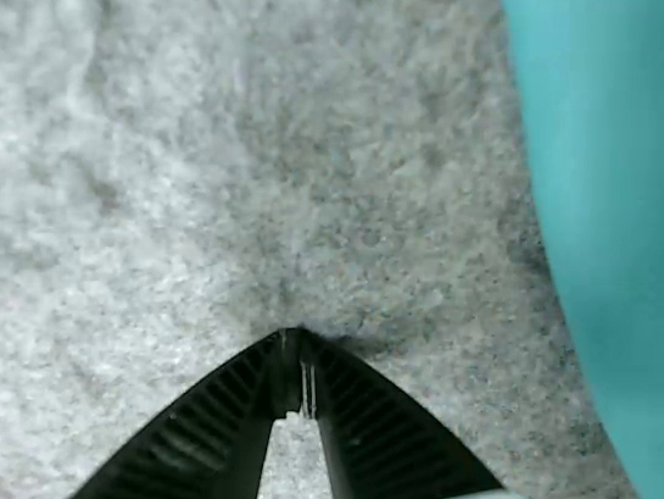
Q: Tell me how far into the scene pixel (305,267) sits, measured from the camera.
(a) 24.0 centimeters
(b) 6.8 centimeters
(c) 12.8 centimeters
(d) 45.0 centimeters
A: (c) 12.8 centimeters
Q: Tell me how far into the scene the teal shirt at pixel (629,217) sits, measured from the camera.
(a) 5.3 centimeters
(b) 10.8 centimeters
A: (b) 10.8 centimeters
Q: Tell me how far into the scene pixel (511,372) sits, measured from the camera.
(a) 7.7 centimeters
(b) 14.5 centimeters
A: (b) 14.5 centimeters
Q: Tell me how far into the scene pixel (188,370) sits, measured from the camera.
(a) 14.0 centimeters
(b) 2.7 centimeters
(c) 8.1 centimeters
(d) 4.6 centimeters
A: (a) 14.0 centimeters
